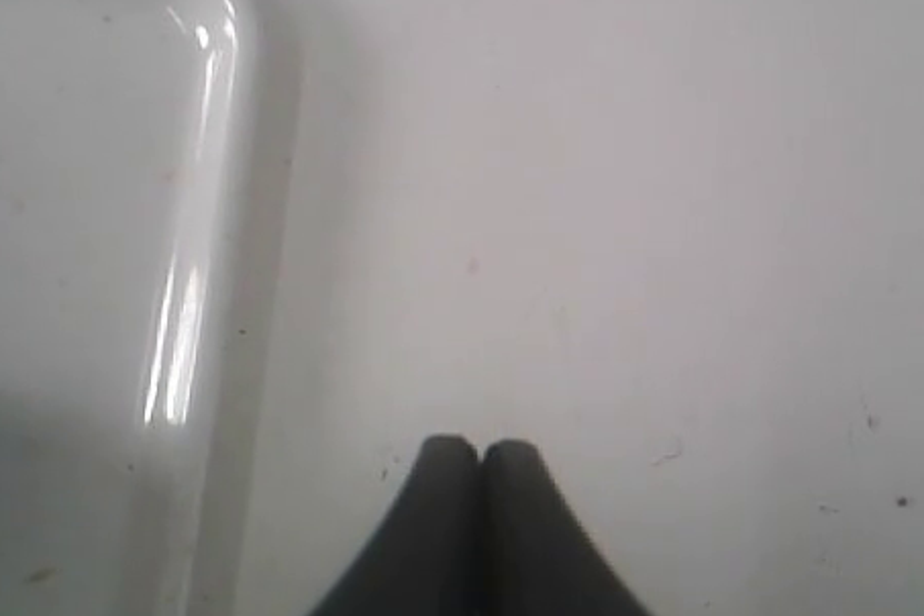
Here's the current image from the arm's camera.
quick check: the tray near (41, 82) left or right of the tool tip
left
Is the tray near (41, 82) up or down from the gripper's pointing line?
up
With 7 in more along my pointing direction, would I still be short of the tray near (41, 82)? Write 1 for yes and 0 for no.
0
